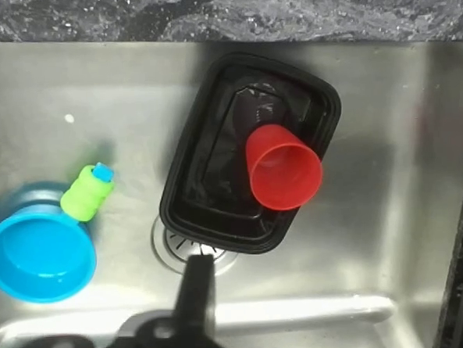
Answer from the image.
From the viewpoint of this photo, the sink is 75.9 cm away.
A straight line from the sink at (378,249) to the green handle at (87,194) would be 37.5 cm long.
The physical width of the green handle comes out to 4.0 cm.
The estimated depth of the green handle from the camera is 62.7 cm.
